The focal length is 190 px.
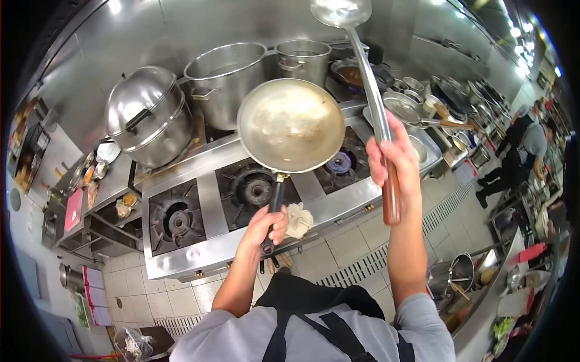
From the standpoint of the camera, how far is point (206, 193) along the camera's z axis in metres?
0.747

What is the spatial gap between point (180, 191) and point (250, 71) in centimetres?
61.7

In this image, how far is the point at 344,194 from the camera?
0.763 m

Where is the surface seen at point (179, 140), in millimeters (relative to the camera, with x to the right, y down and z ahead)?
(-522, -174, 725)

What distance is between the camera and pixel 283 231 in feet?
1.249

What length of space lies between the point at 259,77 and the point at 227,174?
1.444 feet

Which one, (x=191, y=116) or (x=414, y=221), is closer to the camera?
(x=414, y=221)

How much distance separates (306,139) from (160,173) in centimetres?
75.9

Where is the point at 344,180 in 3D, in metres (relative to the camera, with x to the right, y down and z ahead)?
(0.215, 0.006, 0.782)

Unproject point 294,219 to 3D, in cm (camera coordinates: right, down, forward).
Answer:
(0.1, 14.5, 65.9)

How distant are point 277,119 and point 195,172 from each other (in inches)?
20.39

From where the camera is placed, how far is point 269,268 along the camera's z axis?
46.36 inches

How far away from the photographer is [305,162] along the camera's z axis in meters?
0.469

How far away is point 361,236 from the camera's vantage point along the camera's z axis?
1.397 m

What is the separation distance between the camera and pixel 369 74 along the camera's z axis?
0.270 meters

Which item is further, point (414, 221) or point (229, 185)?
point (229, 185)

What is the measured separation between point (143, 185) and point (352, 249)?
150.9 centimetres

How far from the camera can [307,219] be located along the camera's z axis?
0.661 meters

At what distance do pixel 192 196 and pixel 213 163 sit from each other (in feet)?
0.627

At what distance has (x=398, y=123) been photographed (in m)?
0.259
